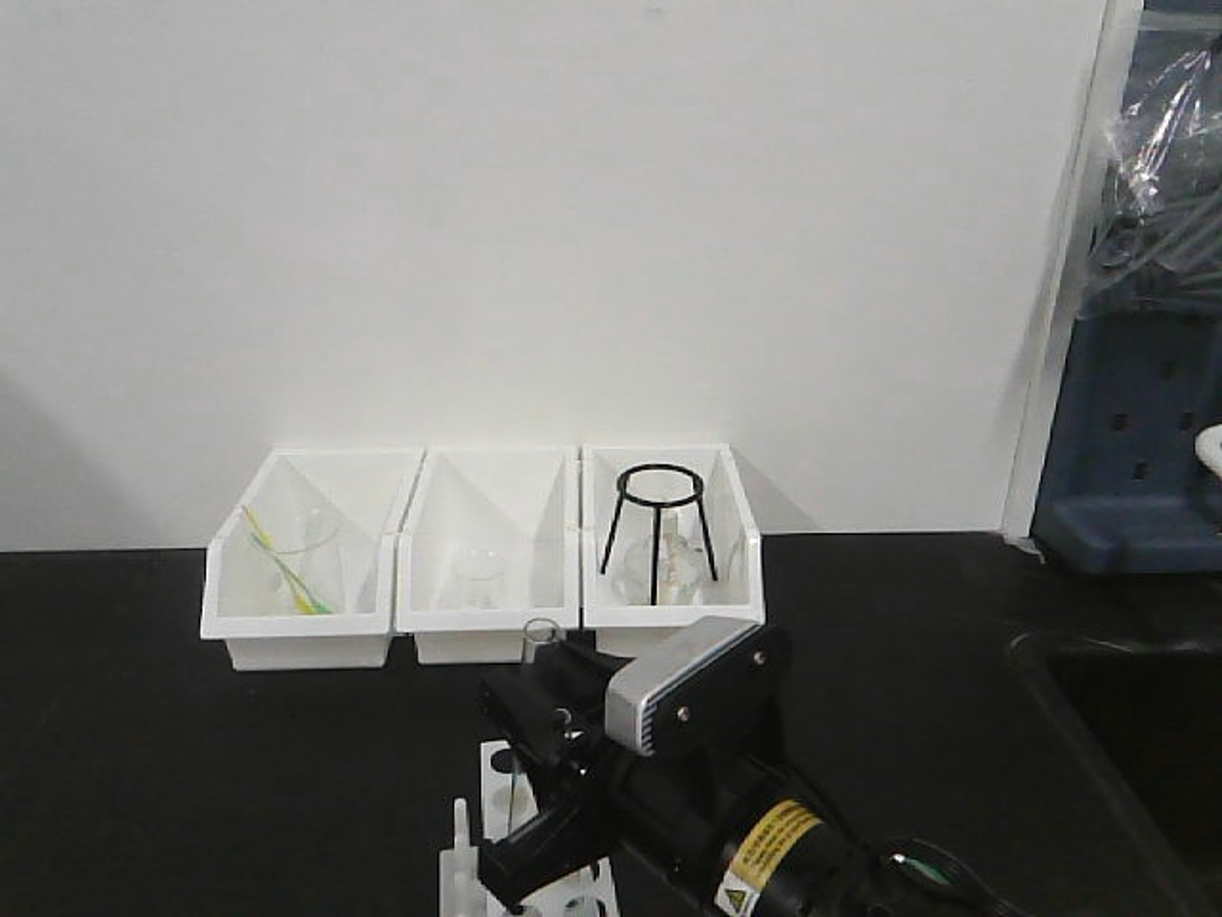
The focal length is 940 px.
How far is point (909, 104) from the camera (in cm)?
85.9
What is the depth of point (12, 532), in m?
0.986
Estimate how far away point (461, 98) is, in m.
0.838
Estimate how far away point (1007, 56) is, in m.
0.840
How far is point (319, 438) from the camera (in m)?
0.965
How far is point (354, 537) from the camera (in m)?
1.001
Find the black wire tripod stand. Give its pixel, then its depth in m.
(695, 497), 0.988 m
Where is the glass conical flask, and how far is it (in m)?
(680, 575), 0.905 m
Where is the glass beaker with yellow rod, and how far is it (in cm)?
(306, 545), 98.9 cm
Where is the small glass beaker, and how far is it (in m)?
(480, 574), 0.945 m
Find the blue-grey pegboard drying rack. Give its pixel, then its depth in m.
(1123, 491), 0.994 m
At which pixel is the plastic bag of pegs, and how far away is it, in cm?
(1158, 222), 81.9 cm
